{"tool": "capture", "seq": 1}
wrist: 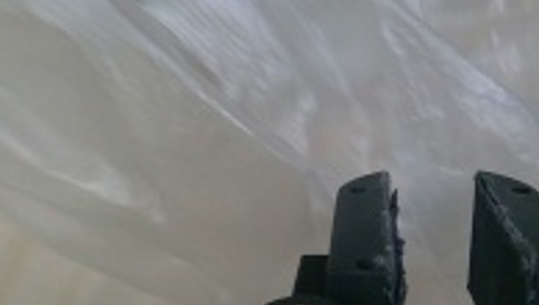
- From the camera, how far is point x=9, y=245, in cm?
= 17.5
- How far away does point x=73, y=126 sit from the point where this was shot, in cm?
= 17.9
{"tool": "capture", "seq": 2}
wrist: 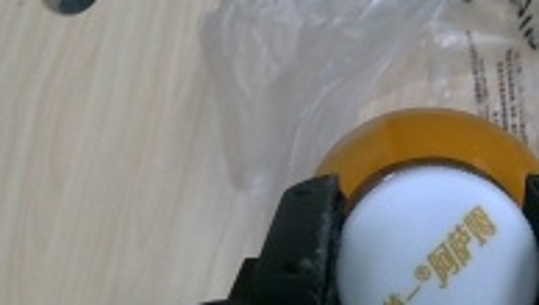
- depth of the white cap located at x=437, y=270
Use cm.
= 8.3
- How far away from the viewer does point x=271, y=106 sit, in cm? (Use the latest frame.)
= 29.9
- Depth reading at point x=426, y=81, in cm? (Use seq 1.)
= 16.4
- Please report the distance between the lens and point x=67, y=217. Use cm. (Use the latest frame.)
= 42.7
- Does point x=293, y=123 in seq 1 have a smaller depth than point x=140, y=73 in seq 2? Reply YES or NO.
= YES
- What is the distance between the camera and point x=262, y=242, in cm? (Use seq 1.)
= 16.1
